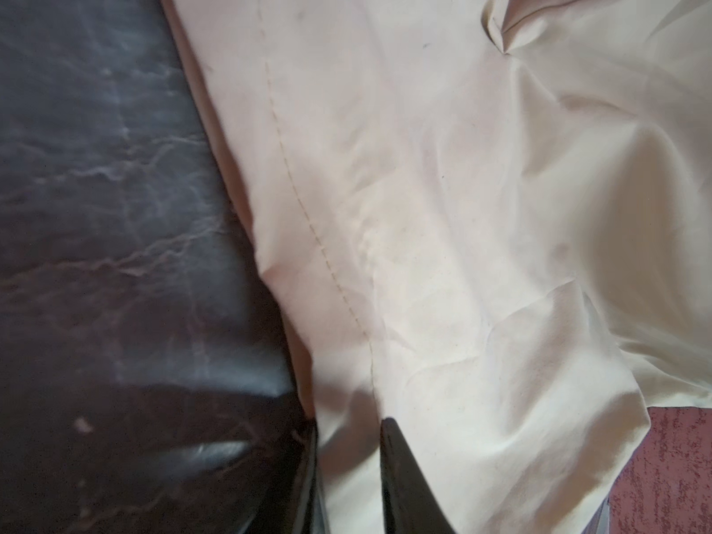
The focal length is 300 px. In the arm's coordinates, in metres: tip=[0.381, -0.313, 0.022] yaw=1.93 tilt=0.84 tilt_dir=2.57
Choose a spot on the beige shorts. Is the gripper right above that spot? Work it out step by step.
Beige shorts: at (479, 185)
Where the gripper would land: (346, 438)
Offset right in the image ≈ 0.088 m
Offset up in the image ≈ 0.088 m
Image right, in the arm's axes = (cos(yaw), sin(yaw)) = (cos(1.93), sin(1.93)) = (-0.352, 0.936)
Image up, in the arm's axes = (-sin(yaw), cos(yaw)) = (-0.936, -0.352)
Move = offset right × image right + offset up × image up = 0.088 × (-0.352, 0.936) + 0.088 × (-0.936, -0.352) = (-0.113, 0.051) m
Goal = tip + move = (0.381, -0.313) + (-0.113, 0.051) = (0.268, -0.262) m
Length of the move = √((-0.113)² + 0.051²) = 0.124 m
Lined up (within 0.02 m)? 0.124 ≥ 0.02, so no
